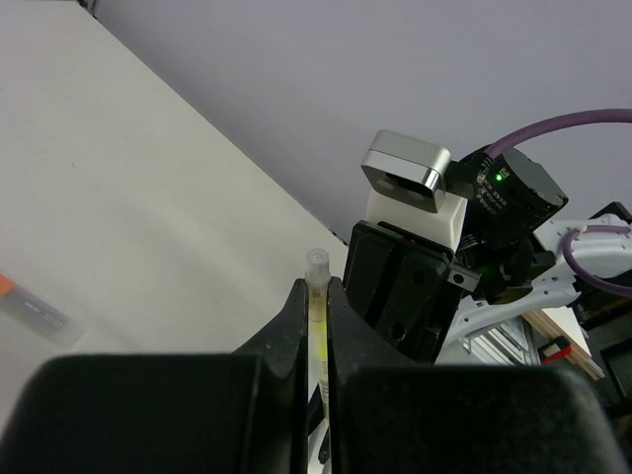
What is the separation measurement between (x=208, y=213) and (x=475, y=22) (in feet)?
1.639

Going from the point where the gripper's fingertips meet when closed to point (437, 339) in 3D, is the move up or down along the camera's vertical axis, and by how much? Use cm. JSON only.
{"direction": "down", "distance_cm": 4.5}

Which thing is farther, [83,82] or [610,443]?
[83,82]

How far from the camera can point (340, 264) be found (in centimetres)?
72.3

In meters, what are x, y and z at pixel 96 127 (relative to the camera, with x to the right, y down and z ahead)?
(-0.317, -0.156, 0.539)

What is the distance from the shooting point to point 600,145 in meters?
0.623

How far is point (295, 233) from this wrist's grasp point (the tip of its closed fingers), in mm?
546

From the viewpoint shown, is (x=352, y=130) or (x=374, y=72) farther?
(x=352, y=130)

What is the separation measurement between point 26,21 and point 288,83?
1.335 feet

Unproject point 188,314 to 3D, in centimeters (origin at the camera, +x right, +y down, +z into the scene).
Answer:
(-16.0, 9.0, 46.0)

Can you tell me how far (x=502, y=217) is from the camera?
0.261 meters

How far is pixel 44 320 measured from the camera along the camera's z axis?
0.355 m

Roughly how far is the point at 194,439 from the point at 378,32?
2.301ft

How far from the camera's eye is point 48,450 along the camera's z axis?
3.0cm

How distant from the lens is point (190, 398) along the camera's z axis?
0.033 metres

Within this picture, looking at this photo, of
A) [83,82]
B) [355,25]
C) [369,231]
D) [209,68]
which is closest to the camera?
[369,231]

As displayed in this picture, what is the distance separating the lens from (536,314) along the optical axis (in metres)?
1.040

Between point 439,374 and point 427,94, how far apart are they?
2.268 ft

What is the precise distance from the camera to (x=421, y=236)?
9.02 inches

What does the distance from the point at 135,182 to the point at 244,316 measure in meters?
0.237

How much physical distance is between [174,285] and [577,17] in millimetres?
666

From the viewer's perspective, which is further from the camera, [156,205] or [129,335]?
[156,205]

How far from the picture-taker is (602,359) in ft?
13.057

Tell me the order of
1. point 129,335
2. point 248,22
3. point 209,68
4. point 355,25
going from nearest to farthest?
point 129,335 < point 355,25 < point 248,22 < point 209,68

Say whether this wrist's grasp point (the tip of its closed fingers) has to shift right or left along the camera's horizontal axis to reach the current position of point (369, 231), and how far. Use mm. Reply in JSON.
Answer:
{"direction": "right", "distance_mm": 31}

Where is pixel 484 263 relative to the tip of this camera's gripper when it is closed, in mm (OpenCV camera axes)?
(135, 1, 167)

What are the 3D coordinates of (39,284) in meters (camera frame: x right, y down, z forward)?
(-0.277, 0.045, 0.374)
